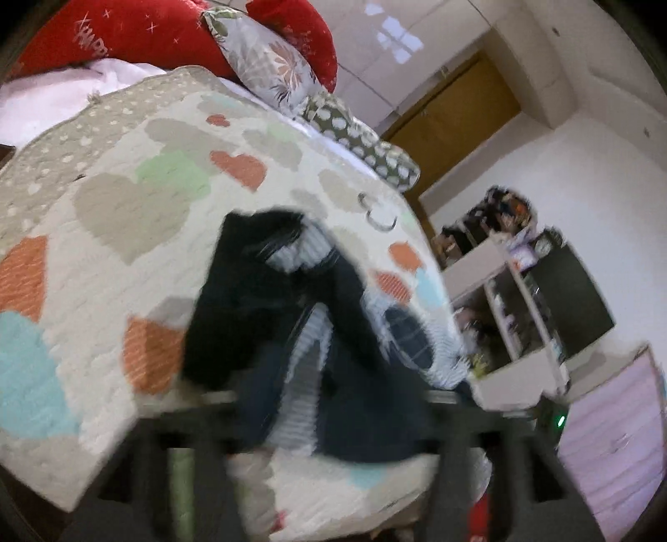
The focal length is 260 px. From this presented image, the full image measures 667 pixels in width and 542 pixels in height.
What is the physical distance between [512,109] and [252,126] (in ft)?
11.041

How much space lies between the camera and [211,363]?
14.6 cm

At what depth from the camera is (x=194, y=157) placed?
0.272 meters

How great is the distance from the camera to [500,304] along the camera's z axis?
1.390 metres

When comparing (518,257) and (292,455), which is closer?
(292,455)

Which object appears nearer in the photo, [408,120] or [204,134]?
[204,134]

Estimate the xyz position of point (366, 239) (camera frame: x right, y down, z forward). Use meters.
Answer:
(0.062, -0.071, 0.444)

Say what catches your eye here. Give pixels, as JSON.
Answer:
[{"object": "pants", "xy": [300, 333]}, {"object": "pink drawer chest", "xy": [616, 442]}]

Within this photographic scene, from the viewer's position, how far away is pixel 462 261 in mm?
1720

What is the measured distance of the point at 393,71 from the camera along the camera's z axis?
59.52 inches

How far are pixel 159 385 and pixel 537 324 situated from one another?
5.274ft

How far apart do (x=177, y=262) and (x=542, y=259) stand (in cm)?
218.2

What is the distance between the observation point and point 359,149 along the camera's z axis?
0.690 meters

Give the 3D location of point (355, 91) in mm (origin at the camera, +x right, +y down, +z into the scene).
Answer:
(197, -1536, 1667)

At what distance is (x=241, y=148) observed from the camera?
351 mm

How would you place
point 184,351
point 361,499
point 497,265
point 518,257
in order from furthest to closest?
point 518,257 > point 497,265 > point 361,499 > point 184,351

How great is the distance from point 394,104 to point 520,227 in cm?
145.8

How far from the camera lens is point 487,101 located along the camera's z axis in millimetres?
1999
